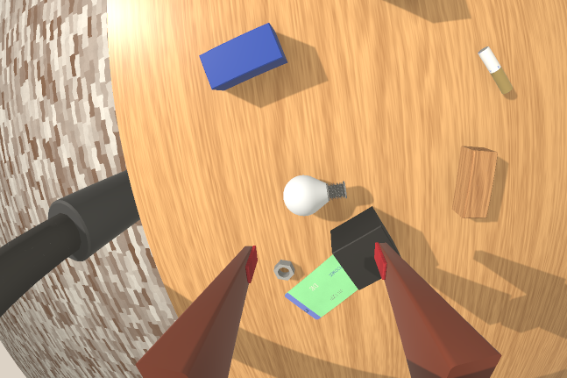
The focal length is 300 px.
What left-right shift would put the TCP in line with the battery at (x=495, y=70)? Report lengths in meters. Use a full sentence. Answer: In the left-right direction, the battery at (x=495, y=70) is displaced from the claw by 0.180 meters to the right.
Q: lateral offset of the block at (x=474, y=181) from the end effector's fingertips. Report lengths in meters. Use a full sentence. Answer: The TCP must translate sideways to align with the block at (x=474, y=181), by 0.152 meters to the right.
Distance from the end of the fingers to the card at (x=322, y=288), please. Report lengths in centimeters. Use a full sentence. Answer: The card at (x=322, y=288) is located 16.5 centimeters from the end effector's fingertips.
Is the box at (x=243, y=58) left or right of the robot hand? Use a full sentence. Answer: For alignment with the box at (x=243, y=58), the direction of travel is left.
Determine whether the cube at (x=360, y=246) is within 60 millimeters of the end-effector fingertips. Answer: no
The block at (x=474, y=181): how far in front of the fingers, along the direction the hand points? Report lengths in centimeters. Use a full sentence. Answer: For the fingertips to be even with the block at (x=474, y=181), the arm must advance 8.5 centimeters.
